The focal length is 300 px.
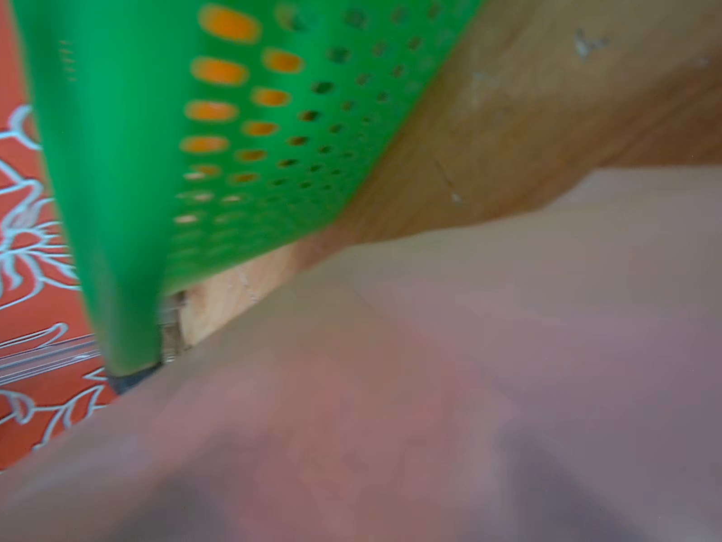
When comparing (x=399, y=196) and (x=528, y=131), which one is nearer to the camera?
(x=528, y=131)

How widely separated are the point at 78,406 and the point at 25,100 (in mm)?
550

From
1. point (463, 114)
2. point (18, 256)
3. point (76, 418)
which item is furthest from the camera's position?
point (76, 418)

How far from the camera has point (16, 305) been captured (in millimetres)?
496

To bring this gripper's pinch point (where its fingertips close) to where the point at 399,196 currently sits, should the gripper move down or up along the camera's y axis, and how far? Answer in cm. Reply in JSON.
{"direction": "up", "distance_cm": 7.8}

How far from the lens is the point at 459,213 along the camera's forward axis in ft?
0.363

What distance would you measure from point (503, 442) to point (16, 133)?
485 millimetres

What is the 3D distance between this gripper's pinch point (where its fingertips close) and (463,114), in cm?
10.4

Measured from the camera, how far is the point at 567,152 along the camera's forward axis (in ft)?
0.275

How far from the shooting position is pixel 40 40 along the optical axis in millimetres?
167

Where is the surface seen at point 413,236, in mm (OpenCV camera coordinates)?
(22, -14, 125)

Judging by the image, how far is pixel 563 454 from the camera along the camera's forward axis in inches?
2.51

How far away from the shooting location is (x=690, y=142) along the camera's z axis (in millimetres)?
67

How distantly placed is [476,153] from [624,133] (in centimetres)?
4.0

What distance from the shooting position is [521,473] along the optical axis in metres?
0.063

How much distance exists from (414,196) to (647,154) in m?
0.071

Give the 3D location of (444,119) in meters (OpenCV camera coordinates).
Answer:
(0.031, -0.052, 0.108)

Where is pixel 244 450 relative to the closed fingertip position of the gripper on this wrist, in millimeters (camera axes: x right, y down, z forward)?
(-30, -8, -22)

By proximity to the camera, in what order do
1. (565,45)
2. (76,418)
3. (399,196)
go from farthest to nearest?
(76,418), (399,196), (565,45)

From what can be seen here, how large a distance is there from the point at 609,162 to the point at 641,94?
1.5 centimetres

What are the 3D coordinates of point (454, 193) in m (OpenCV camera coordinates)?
(0.035, -0.027, 0.110)

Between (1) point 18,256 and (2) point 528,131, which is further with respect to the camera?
(1) point 18,256

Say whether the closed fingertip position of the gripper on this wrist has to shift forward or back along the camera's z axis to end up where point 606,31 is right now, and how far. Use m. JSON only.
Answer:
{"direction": "back", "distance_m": 0.023}

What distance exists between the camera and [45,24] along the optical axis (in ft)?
0.547

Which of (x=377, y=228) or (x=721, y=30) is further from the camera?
(x=377, y=228)

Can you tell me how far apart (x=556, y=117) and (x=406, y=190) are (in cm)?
5.7

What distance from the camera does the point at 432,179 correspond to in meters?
0.115
